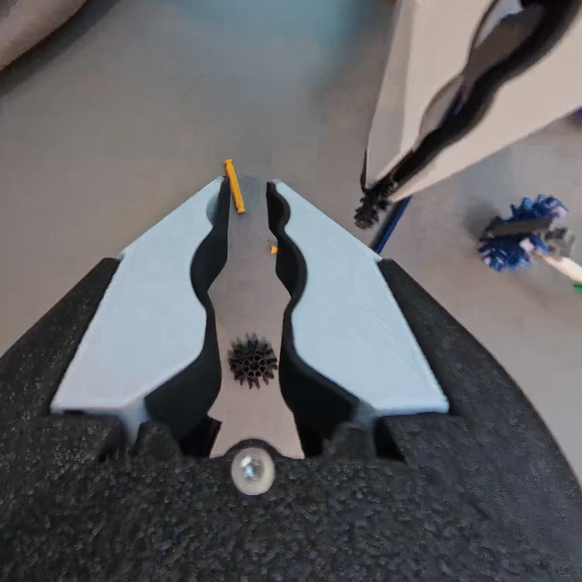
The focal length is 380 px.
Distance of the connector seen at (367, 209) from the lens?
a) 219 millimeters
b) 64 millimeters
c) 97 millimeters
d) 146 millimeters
d
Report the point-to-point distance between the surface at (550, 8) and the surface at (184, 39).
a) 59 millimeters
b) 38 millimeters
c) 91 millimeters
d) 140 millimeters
d
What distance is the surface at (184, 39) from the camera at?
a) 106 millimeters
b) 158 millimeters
b
